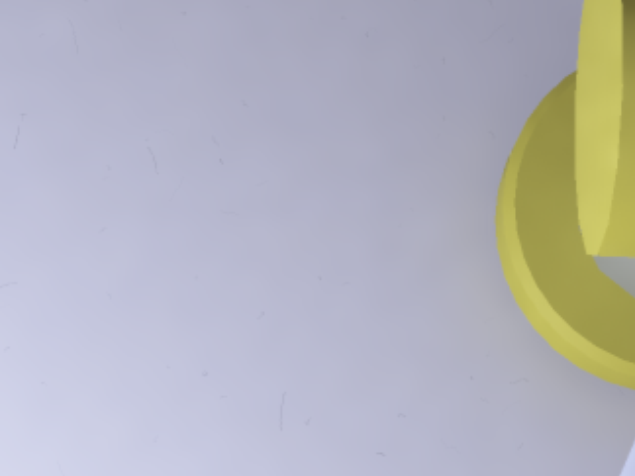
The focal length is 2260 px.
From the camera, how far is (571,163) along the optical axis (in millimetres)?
843

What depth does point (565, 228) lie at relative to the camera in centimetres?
83.8

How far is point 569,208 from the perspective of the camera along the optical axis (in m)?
0.840

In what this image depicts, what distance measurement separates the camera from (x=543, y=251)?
0.836 metres

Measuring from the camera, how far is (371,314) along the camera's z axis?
865mm

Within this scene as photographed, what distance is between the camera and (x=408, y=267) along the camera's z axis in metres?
0.869

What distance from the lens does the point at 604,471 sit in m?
0.856

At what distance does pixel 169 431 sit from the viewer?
854mm

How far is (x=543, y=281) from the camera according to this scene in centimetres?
83.4
